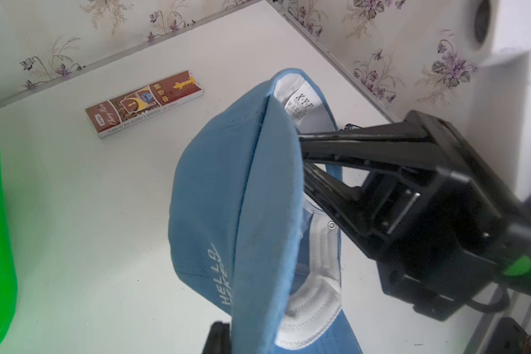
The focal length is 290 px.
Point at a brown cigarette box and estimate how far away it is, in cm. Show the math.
Pixel: (145, 102)
Endpoints: (93, 123), (195, 81)
Size in the image = √((195 − 93)² + (123 − 81)²) = 110 px
Actual size ≈ 18.3 cm
Distance = focal length × actual size / size in the image = 290 × 18.3 / 110 = 48.2 cm
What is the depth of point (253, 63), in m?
0.587
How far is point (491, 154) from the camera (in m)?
0.138
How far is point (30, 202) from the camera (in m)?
0.392
